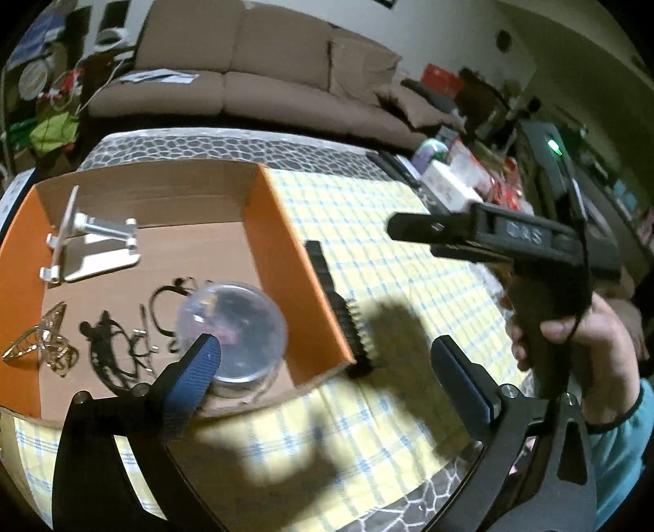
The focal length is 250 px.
<question>Range to the box at <294, 262>? Don't guess: give null if it isn't shown.</question>
<answer>0.205 metres</answer>
<question>Not the pixel distance, the real one: how far is the round container at <233, 327> from the spot at pixel <422, 422>? Don't guess: give null if it isn't shown.</question>
<answer>0.227 metres</answer>
